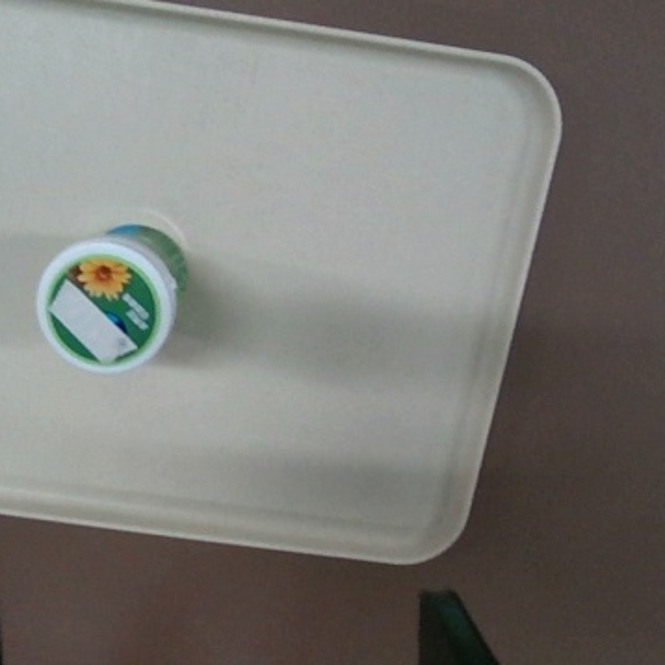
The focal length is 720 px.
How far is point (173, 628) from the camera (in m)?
0.425
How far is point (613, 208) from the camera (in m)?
0.359
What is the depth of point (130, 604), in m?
0.420
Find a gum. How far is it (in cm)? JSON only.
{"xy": [108, 303], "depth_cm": 28.3}
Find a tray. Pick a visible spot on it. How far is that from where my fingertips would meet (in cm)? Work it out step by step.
Where the fingertips would meet: pixel (212, 596), depth: about 15.5 cm
Tray: pixel (361, 184), depth: about 35.3 cm
Ahead = object depth - fingertip depth = 35.3 - 15.5 = 19.8 cm
Right of the fingertips: about 6.1 cm
Down from the fingertips: about -13.5 cm
Distance = sqrt(ahead^2 + right^2 + down^2) = sqrt(19.8^2 + 6.1^2 + (-13.5)^2) = 24.7 cm
